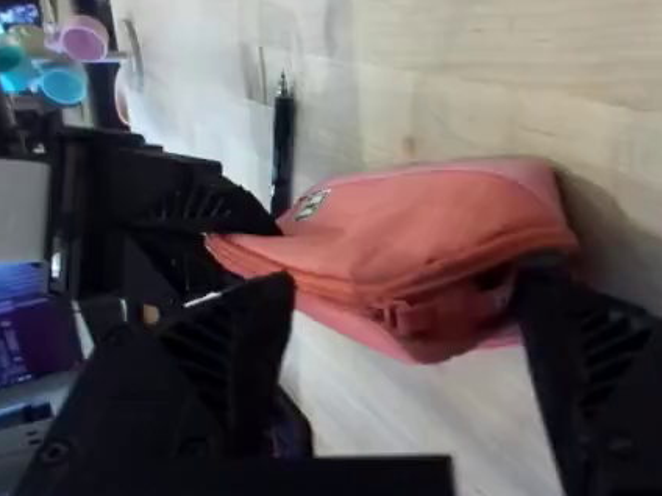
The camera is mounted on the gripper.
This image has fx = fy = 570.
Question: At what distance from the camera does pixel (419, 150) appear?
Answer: About 30.8 centimetres

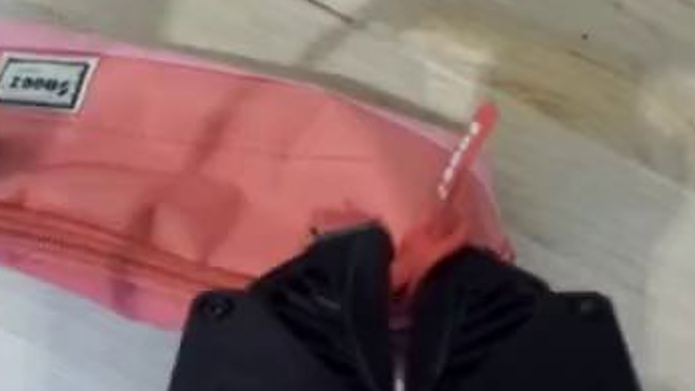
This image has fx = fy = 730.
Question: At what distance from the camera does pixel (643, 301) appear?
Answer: About 28.7 centimetres

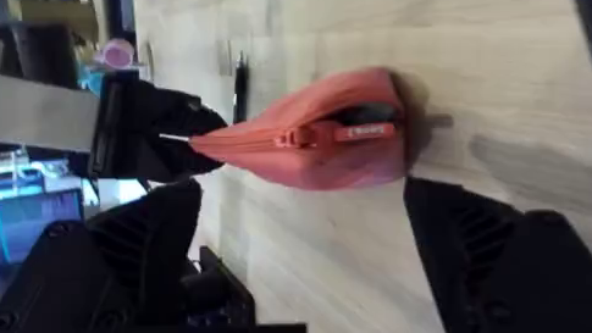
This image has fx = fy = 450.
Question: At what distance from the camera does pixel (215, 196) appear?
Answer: About 68.8 centimetres

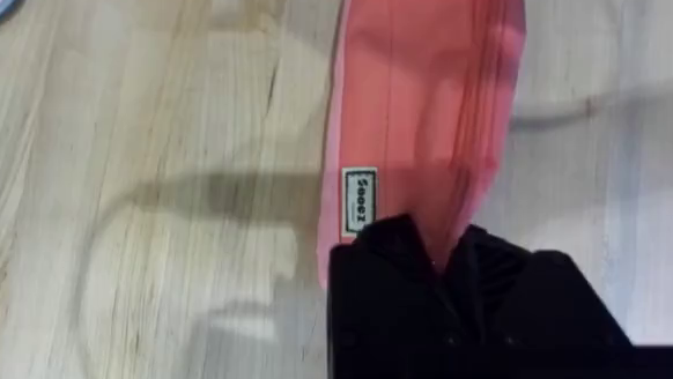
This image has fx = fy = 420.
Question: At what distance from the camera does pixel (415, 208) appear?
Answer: About 18.9 centimetres

